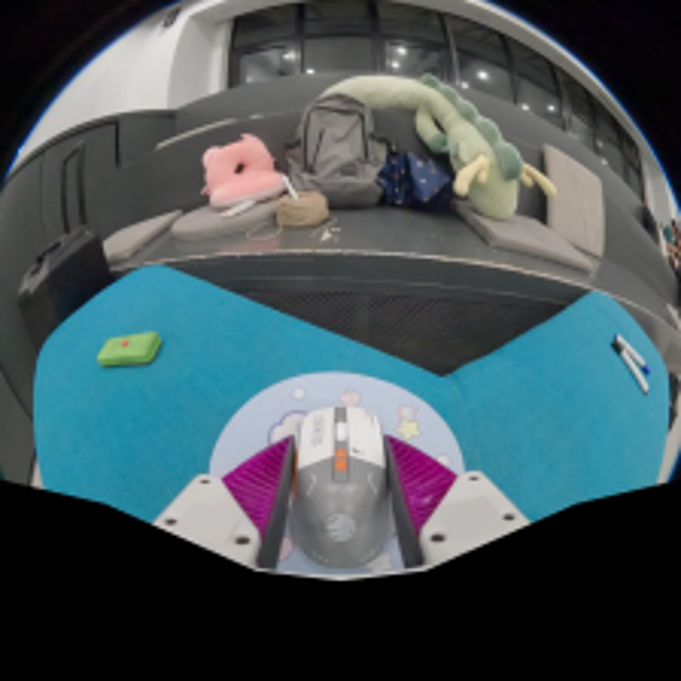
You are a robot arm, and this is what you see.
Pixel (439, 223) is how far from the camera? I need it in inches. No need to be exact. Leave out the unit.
29
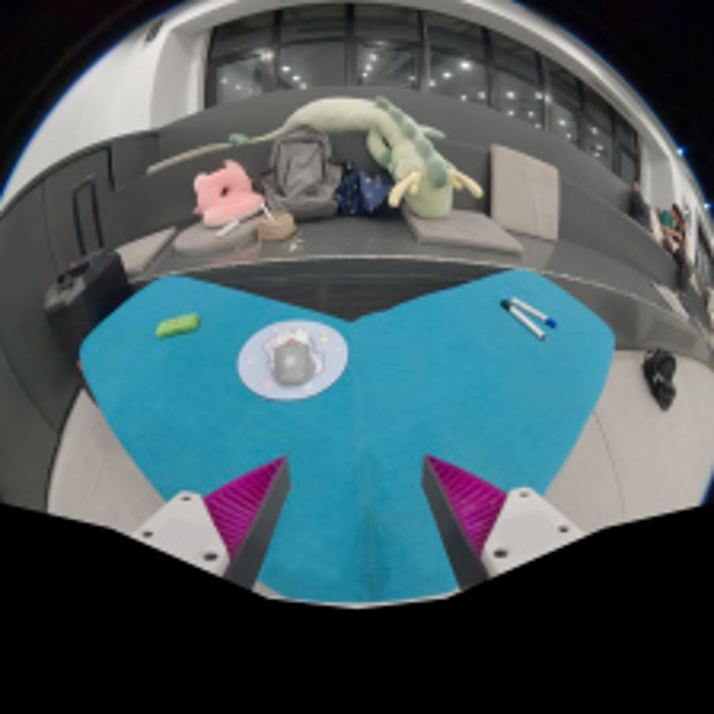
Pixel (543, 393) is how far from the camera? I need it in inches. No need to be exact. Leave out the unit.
17
